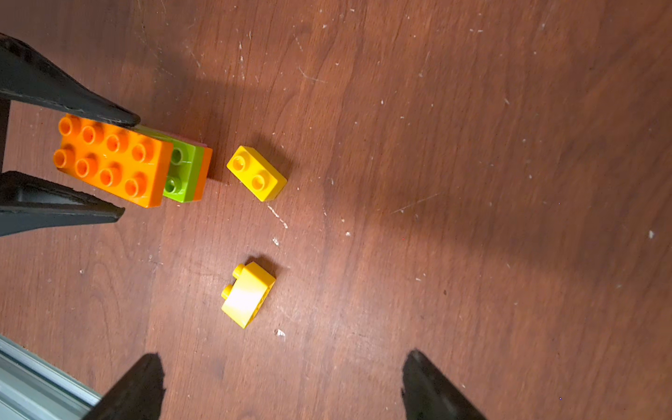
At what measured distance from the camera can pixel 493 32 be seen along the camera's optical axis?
170 mm

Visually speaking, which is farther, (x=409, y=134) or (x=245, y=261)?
(x=245, y=261)

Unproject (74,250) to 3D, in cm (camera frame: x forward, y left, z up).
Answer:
(22.9, 21.4, -3.1)

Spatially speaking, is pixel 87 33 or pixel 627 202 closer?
pixel 627 202

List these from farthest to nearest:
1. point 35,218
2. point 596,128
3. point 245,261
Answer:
point 245,261, point 596,128, point 35,218

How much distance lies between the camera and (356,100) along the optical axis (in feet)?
0.600

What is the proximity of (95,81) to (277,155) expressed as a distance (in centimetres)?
16.2

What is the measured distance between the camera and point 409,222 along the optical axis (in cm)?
18.5

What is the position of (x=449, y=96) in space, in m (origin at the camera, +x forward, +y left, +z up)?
(0.176, -0.058, 0.056)

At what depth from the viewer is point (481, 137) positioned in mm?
175

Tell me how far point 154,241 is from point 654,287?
0.911 feet

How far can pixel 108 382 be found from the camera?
233 mm

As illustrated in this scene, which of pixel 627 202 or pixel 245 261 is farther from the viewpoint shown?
pixel 245 261

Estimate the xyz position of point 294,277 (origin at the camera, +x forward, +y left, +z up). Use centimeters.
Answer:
(19.9, 2.8, -3.9)

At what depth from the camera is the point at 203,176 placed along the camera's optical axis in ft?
0.600

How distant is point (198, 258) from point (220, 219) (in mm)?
31

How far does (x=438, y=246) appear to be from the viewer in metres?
0.184

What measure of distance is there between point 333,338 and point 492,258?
0.320 feet

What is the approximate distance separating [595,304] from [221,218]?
0.203 metres

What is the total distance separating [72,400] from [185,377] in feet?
0.450

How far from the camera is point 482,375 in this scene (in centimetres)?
18.7

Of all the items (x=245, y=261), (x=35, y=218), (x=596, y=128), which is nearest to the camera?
(x=35, y=218)

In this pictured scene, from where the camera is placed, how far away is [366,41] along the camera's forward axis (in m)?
0.179
